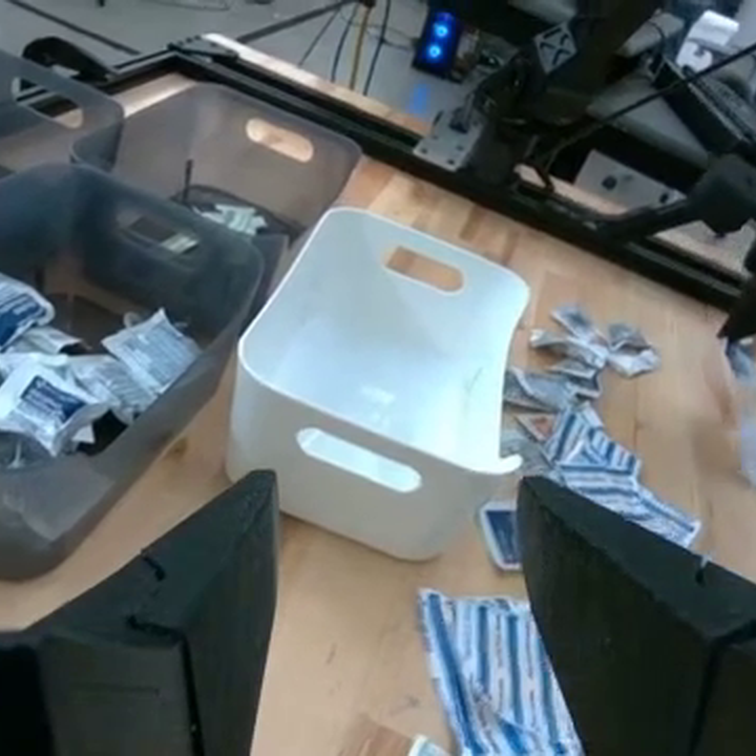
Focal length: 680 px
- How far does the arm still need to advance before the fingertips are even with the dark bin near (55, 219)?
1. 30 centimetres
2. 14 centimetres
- 1
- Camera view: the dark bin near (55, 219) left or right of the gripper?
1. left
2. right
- 1
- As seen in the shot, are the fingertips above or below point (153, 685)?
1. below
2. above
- 2
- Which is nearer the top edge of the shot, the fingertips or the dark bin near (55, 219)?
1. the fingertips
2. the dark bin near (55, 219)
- 2
